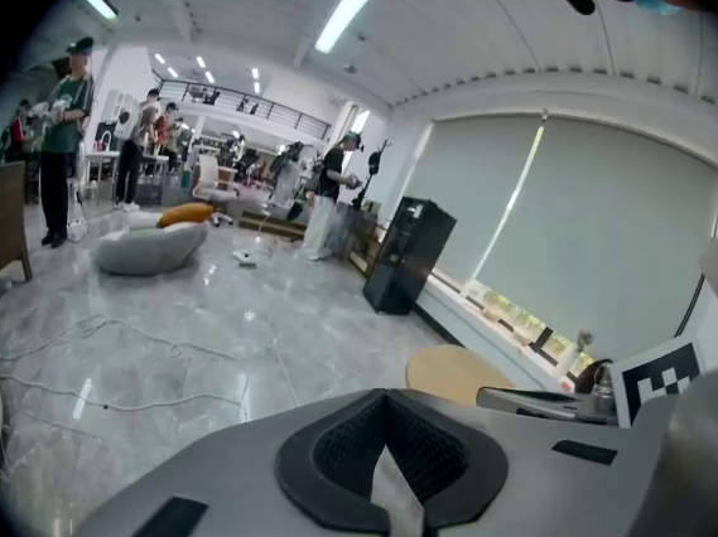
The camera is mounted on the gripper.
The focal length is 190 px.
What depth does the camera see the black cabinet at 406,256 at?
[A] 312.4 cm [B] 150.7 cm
B

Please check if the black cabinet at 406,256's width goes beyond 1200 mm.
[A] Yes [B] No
B

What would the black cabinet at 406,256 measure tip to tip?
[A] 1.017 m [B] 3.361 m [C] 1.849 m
A

